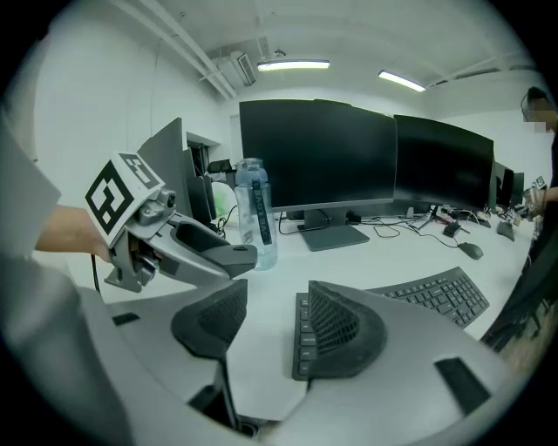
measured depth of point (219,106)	227.5cm
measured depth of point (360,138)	33.4cm
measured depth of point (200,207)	59.8cm
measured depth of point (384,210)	52.4cm
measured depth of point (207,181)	59.2cm
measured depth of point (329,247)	37.4cm
